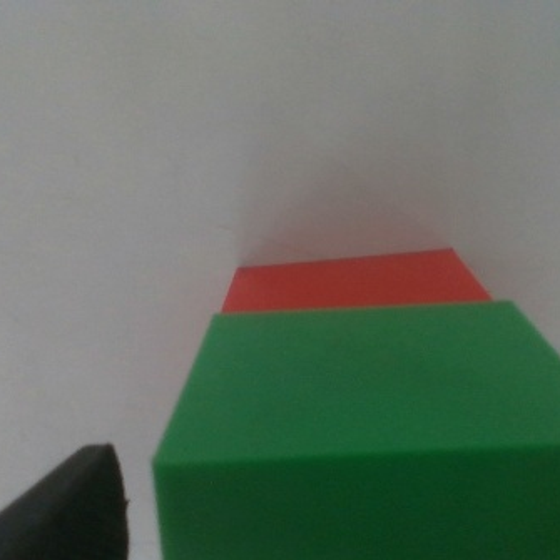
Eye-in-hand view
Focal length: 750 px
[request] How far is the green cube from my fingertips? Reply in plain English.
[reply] Distance from the fingertips to the green cube: 3.9 cm.
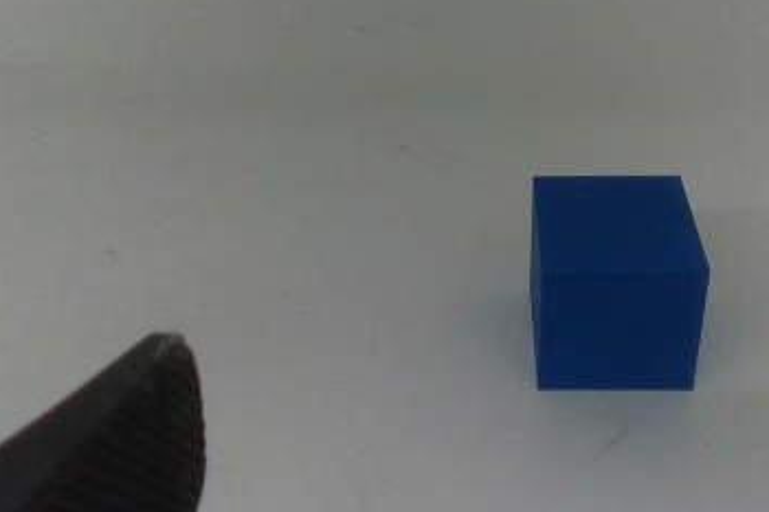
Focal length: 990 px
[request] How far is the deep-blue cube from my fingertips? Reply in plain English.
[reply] Distance from the fingertips to the deep-blue cube: 18.2 cm.
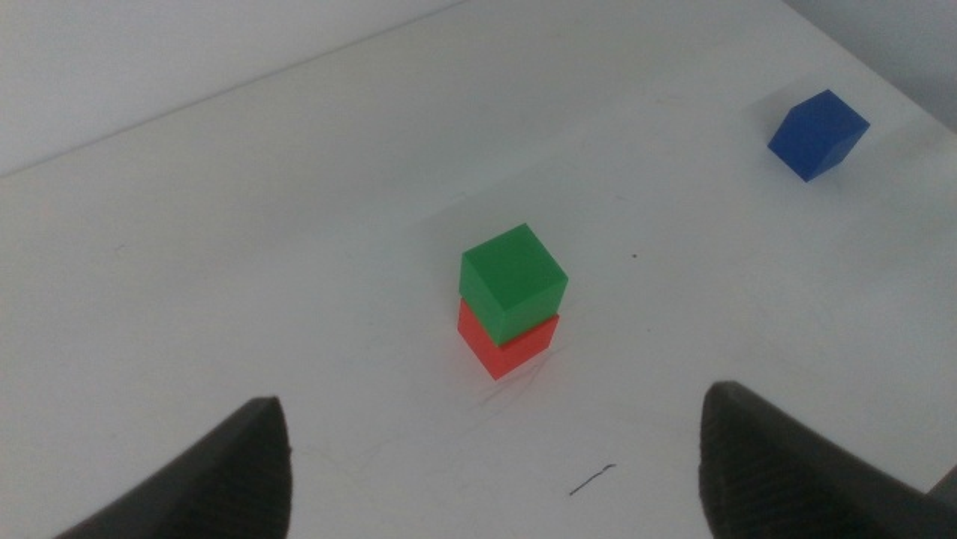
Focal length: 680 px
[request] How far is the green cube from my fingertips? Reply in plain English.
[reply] Distance from the fingertips to the green cube: 30.0 cm.
